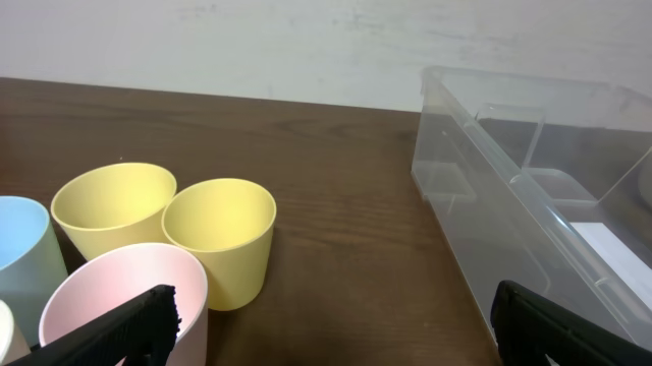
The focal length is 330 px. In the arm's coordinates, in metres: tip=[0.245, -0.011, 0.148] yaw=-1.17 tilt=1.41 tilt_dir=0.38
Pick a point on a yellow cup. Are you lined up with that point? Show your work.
Yellow cup: at (220, 214)
Going straight down, the gripper lands: below the image
Offset right in the image ≈ -0.076 m
Offset up in the image ≈ 0.151 m
Image right, in the arm's axes = (cos(yaw), sin(yaw)) = (cos(-1.17), sin(-1.17)) = (0.390, -0.921)
Image up, in the arm's axes = (-sin(yaw), cos(yaw)) = (0.921, 0.390)
Move = offset right * image right + offset up * image up = -0.076 * (0.390, -0.921) + 0.151 * (0.921, 0.390) = (0.109, 0.129) m
Goal = tip + move = (0.245, -0.011) + (0.109, 0.129) = (0.354, 0.118) m
Distance to move = sqrt(0.109^2 + 0.129^2) = 0.169 m
Lined up (within 0.02 m)? 0.169 >= 0.02, so no
